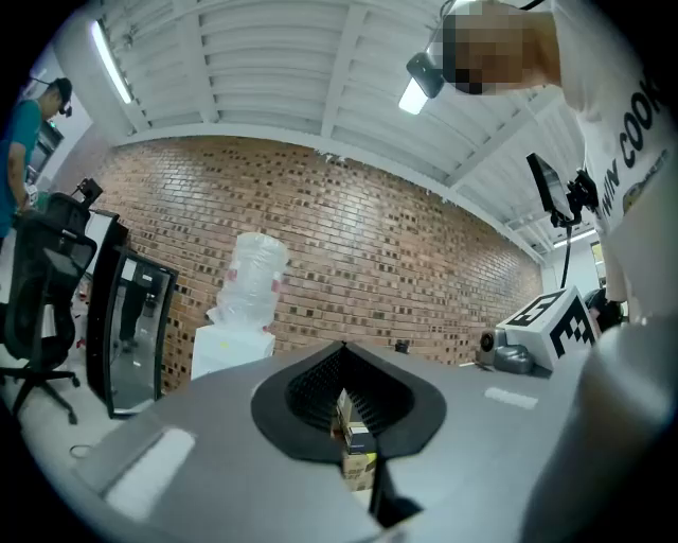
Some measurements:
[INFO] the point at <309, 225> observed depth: 1.111 m
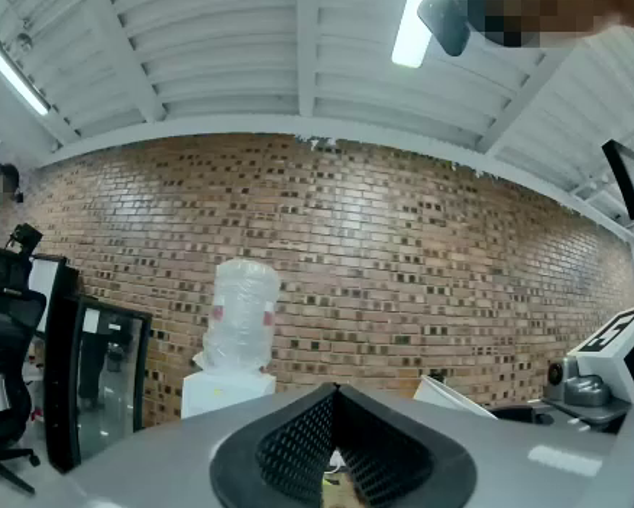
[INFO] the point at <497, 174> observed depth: 1.559 m
